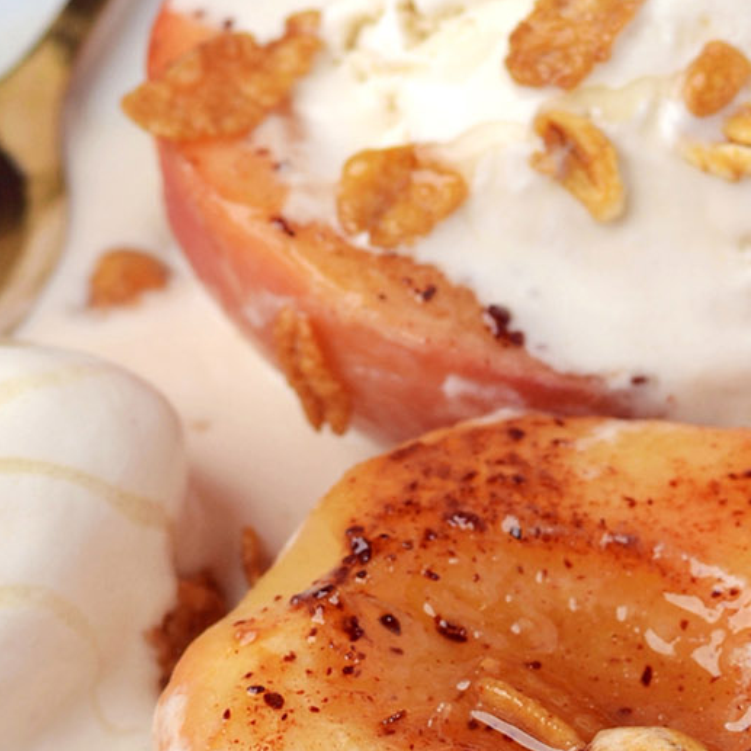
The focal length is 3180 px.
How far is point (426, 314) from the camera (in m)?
0.286
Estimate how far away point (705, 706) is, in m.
0.256
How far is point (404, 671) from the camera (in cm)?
25.7
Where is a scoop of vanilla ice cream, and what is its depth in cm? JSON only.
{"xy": [684, 228], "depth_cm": 28.5}
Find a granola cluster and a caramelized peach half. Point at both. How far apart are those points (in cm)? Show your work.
Granola cluster: pixel (225, 83), depth ≈ 29.9 cm
Caramelized peach half: pixel (593, 738), depth ≈ 25.2 cm
Gap across the image ≈ 6.7 cm
Depth gap = 29.9 - 25.2 = 4.7 cm
Total distance = sqrt(gap across the image^2 + depth gap^2) = sqrt(6.7^2 + 4.7^2) = 8.2 cm
